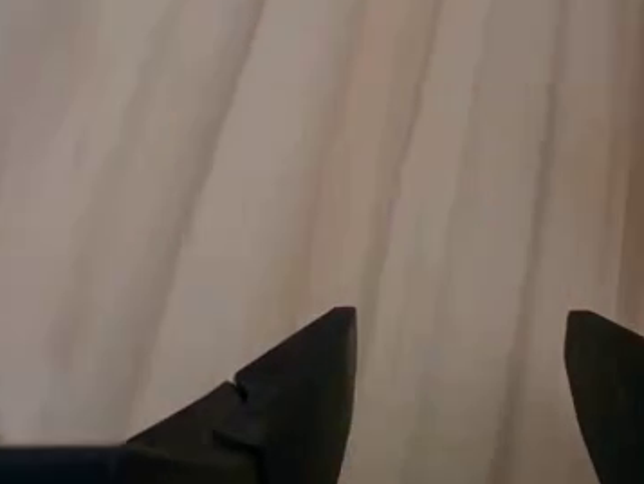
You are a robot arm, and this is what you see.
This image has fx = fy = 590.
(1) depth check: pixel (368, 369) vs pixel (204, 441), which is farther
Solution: pixel (368, 369)
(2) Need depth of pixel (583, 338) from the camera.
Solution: 9.1 centimetres
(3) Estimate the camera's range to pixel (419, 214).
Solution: 15.3 centimetres
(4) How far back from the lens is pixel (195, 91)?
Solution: 18.1 centimetres
